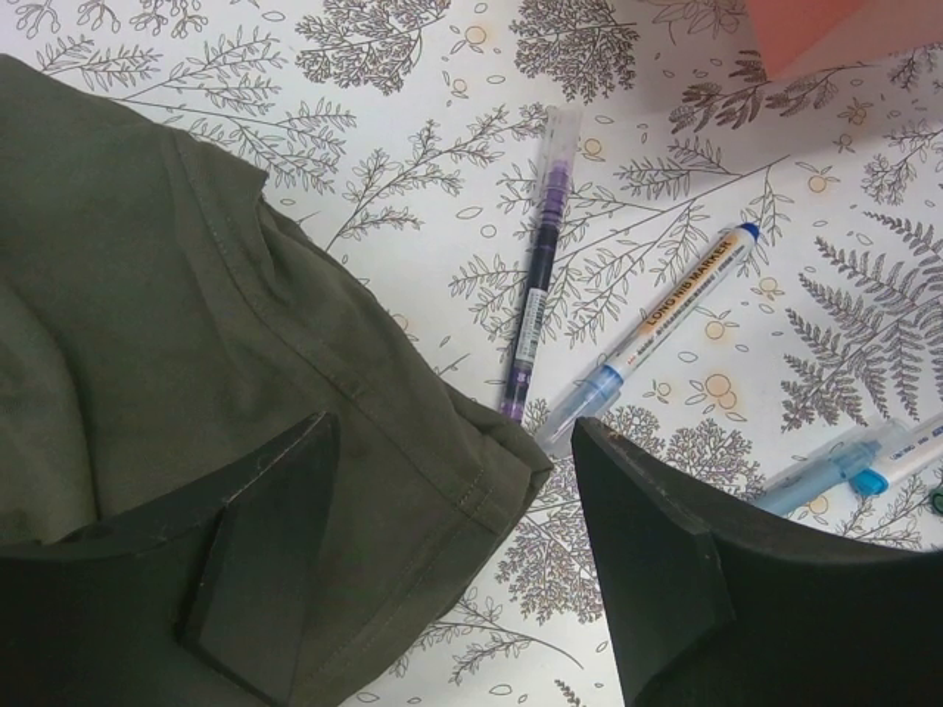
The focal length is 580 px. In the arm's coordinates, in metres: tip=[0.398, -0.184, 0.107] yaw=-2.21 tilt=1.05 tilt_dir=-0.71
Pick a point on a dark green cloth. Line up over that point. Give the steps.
Dark green cloth: pixel (179, 324)
Going straight down, the gripper lands at: (439, 434)
Error right in the image ~ -0.090 m
Error up in the image ~ 0.038 m
Image right, in the arm's axes = (cos(yaw), sin(yaw)) = (cos(-2.21), sin(-2.21)) = (-0.597, -0.803)
Image up, in the arm's axes = (-sin(yaw), cos(yaw)) = (0.803, -0.597)
Move = error right * image right + error up * image up = -0.090 * (-0.597, -0.803) + 0.038 * (0.803, -0.597) = (0.084, 0.050) m
Goal = tip + move = (0.398, -0.184) + (0.084, 0.050) = (0.482, -0.134) m
Length of the move = sqrt(0.084**2 + 0.050**2) = 0.098 m
Lined up to begin with (within 0.02 m)? 0.098 >= 0.02, so no
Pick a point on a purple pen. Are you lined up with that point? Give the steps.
Purple pen: pixel (562, 139)
Going straight down, the gripper lands at: (439, 434)
Error right in the image ~ 0.054 m
Error up in the image ~ 0.127 m
Image right, in the arm's axes = (cos(yaw), sin(yaw)) = (cos(-2.21), sin(-2.21)) = (-0.597, -0.803)
Image up, in the arm's axes = (-sin(yaw), cos(yaw)) = (0.803, -0.597)
Move = error right * image right + error up * image up = 0.054 * (-0.597, -0.803) + 0.127 * (0.803, -0.597) = (0.070, -0.119) m
Goal = tip + move = (0.398, -0.184) + (0.070, -0.119) = (0.468, -0.303) m
Length of the move = sqrt(0.070**2 + (-0.119)**2) = 0.138 m
Lined up (within 0.02 m)? 0.138 >= 0.02, so no
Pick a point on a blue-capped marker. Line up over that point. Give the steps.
Blue-capped marker: pixel (600, 389)
Going straight down, the gripper lands at: (439, 434)
Error right in the image ~ 0.067 m
Error up in the image ~ 0.019 m
Image right, in the arm's axes = (cos(yaw), sin(yaw)) = (cos(-2.21), sin(-2.21)) = (-0.597, -0.803)
Image up, in the arm's axes = (-sin(yaw), cos(yaw)) = (0.803, -0.597)
Move = error right * image right + error up * image up = 0.067 * (-0.597, -0.803) + 0.019 * (0.803, -0.597) = (-0.025, -0.065) m
Goal = tip + move = (0.398, -0.184) + (-0.025, -0.065) = (0.373, -0.249) m
Length of the move = sqrt((-0.025)**2 + (-0.065)**2) = 0.070 m
Lined up to begin with (within 0.02 m)? 0.070 >= 0.02, so no
